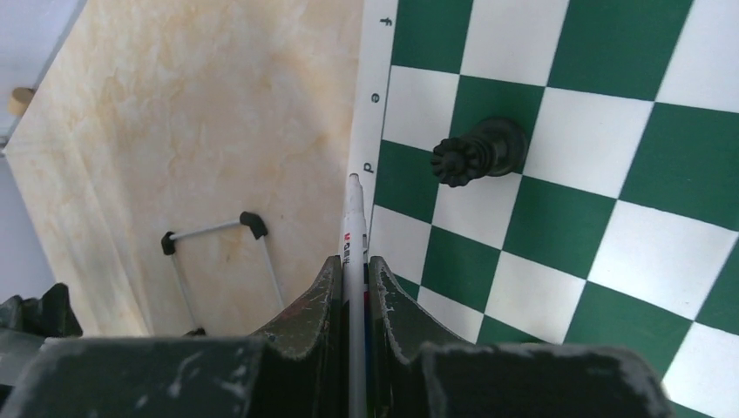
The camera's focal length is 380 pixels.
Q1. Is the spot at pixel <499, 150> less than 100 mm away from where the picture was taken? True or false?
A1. false

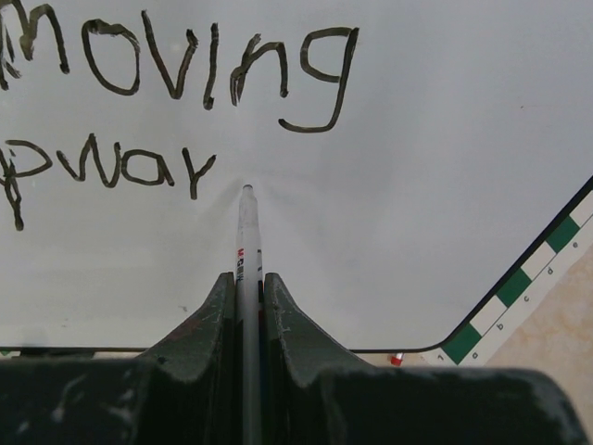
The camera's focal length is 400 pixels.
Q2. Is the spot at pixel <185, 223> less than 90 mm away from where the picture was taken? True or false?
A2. false

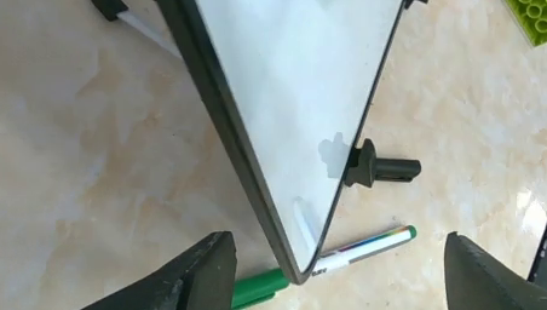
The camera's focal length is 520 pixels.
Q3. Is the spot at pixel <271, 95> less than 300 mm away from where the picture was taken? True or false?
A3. true

